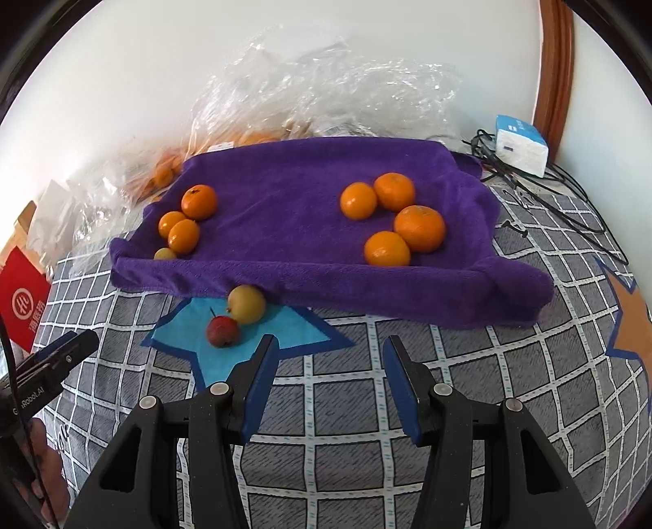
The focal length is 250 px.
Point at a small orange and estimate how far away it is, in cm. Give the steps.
Location: (386, 248)
Edge pixels: (364, 248), (408, 248)
Apparent span = 408 - 364 = 44 px
Physical span ≈ 3.1 cm
Distance = focal length × physical span / apparent span = 250 × 3.1 / 44 = 17.6 cm
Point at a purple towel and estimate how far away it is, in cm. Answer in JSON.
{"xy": [279, 234], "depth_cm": 22.0}
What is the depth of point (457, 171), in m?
0.205
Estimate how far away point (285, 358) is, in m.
0.156
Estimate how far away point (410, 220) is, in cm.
17.8
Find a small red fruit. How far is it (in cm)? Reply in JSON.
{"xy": [223, 331], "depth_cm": 15.3}
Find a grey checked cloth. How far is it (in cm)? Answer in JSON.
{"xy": [345, 467], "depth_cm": 10.9}
